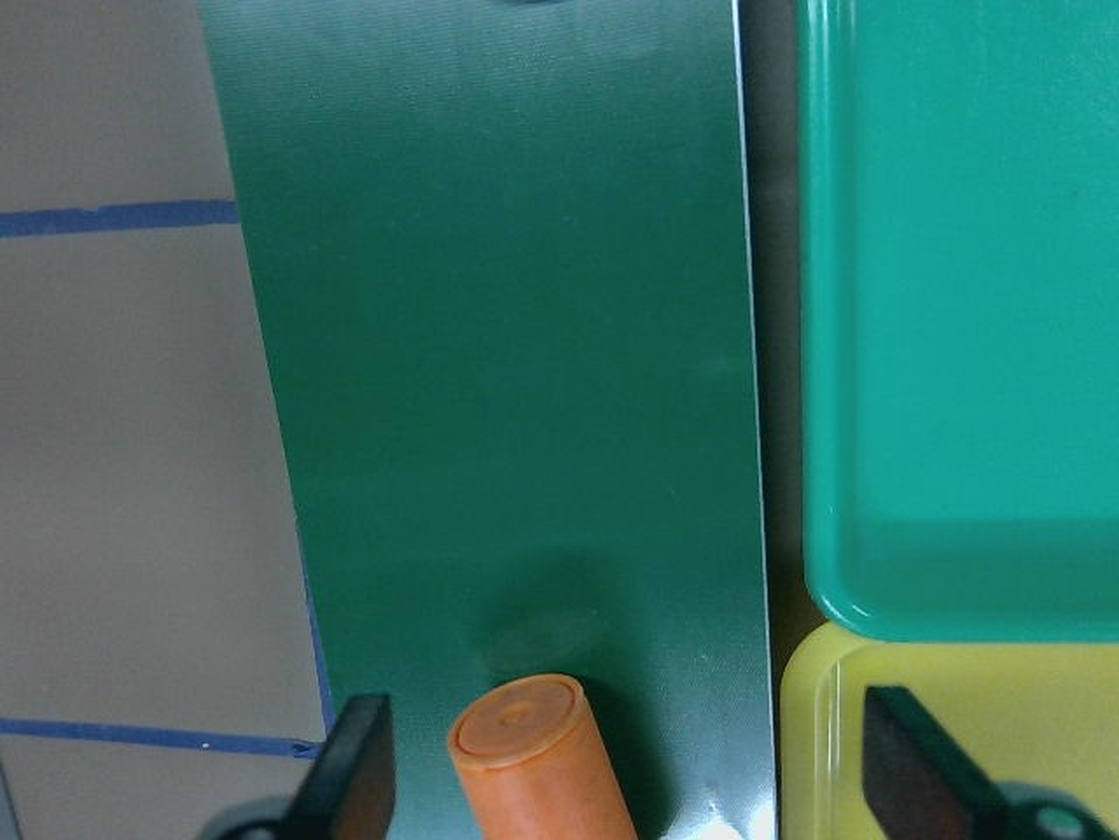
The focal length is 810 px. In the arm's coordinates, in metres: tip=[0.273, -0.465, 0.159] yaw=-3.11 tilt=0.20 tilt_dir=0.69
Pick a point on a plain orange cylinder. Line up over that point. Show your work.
Plain orange cylinder: at (530, 760)
Spot straight below the gripper: (650, 544)
Error right in the picture ≈ -0.033 m
Error up in the picture ≈ -0.054 m
Picture right, in the arm's axes = (cos(yaw), sin(yaw)) = (cos(-3.11), sin(-3.11)) = (-1.000, -0.032)
Picture up, in the arm's axes = (-sin(yaw), cos(yaw)) = (0.032, -1.000)
Move = error right × picture right + error up × picture up = -0.033 × (-1.000, -0.032) + (-0.054) × (0.032, -1.000) = (0.031, 0.055) m
New position = tip + move = (0.273, -0.465) + (0.031, 0.055) = (0.304, -0.410) m
Length of the move = √(0.031² + 0.055²) = 0.063 m
Lined up to begin with (within 0.02 m)? 0.063 ≥ 0.02, so no
